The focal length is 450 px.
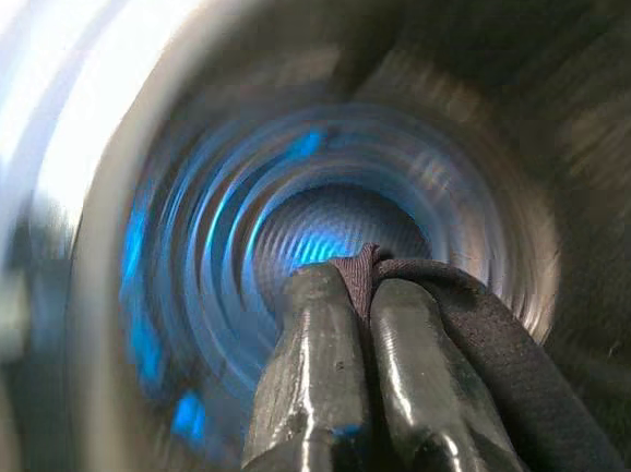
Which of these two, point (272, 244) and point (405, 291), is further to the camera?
point (272, 244)

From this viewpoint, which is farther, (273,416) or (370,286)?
(370,286)

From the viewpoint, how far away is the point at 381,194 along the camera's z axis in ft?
2.172

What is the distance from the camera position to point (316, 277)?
0.283 ft

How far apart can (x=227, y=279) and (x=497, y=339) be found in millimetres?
524

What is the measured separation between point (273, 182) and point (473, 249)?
29.6 cm

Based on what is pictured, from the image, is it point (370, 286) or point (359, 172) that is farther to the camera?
point (359, 172)

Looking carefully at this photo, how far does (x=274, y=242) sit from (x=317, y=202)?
8.7 centimetres

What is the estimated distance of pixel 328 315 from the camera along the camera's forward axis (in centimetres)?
7.0

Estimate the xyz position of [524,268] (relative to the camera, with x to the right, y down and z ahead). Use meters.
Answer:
(0.270, 0.042, 0.556)

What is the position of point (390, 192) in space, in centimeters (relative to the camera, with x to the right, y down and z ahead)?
(11.4, -6.7, 65.9)

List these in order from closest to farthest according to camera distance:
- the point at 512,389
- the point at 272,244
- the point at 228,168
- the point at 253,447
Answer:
the point at 253,447 → the point at 512,389 → the point at 228,168 → the point at 272,244

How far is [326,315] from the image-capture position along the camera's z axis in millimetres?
70

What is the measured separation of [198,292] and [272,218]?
0.522 ft

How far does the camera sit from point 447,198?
25.28 inches

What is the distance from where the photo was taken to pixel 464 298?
3.55 inches

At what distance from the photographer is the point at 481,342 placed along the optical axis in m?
0.082

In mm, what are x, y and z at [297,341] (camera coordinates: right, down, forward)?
(-3, 16, 65)

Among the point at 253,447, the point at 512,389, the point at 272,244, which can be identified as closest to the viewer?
the point at 253,447

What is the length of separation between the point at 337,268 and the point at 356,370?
0.114 feet

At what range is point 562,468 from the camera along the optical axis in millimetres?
73

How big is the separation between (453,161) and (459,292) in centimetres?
58.4

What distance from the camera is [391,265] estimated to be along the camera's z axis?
0.094 meters
